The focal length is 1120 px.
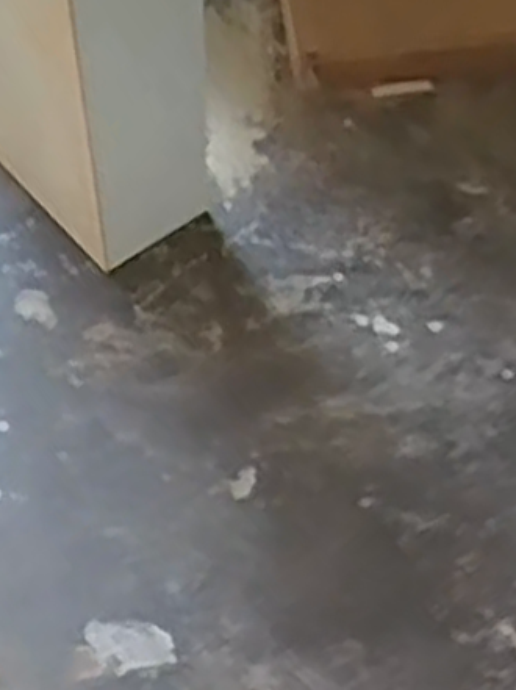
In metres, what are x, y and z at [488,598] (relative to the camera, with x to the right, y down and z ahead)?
(0.232, 0.257, 1.152)

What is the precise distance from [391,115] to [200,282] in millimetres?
377

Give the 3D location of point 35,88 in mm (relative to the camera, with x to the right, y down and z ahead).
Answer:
(-248, -284, 1251)

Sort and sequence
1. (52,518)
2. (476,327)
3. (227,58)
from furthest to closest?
(227,58) > (476,327) > (52,518)

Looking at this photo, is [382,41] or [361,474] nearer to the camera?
[361,474]

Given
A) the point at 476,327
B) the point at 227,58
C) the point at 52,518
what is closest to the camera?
the point at 52,518

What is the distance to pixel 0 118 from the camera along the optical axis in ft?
4.586

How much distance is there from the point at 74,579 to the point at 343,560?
11.20 inches

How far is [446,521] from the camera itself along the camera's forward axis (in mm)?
1206

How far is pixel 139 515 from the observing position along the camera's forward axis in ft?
3.934

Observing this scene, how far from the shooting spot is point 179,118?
4.215 ft

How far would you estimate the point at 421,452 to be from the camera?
1.255 metres

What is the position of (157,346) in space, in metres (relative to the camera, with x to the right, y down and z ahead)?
(-0.120, 0.002, 1.335)

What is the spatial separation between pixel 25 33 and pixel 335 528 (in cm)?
62.2

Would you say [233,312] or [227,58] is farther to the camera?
[227,58]

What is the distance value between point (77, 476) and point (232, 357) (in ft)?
0.785

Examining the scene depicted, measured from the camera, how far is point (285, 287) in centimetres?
138.2

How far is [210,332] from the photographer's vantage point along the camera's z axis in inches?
53.13

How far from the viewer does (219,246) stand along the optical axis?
141.2 cm

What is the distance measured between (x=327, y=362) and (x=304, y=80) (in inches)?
17.89

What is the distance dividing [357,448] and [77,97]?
48.4cm

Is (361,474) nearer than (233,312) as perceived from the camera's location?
Yes

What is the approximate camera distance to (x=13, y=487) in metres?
1.215
